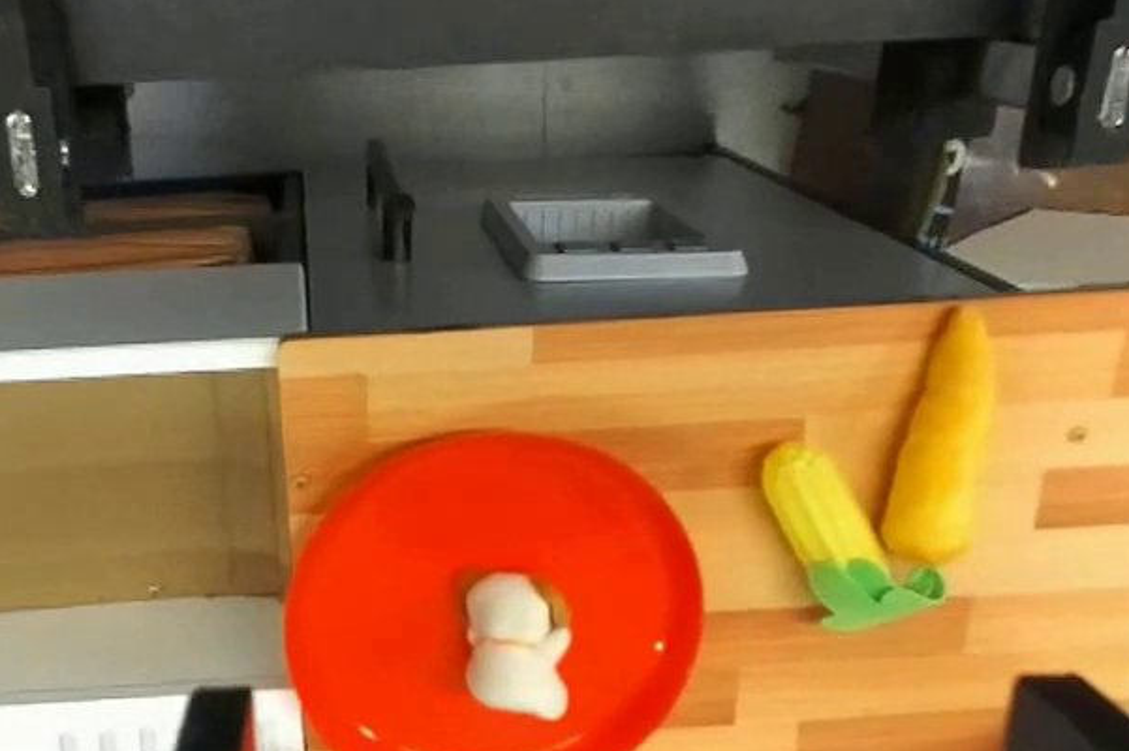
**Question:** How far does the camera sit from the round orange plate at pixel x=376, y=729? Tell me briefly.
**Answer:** That's 0.640 metres.

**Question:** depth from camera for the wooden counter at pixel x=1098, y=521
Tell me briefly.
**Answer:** Somewhere near 0.615 metres.

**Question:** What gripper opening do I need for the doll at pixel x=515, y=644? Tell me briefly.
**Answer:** Around 0.041 metres across.

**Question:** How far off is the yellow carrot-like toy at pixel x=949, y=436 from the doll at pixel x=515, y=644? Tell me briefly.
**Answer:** Close to 0.198 metres.

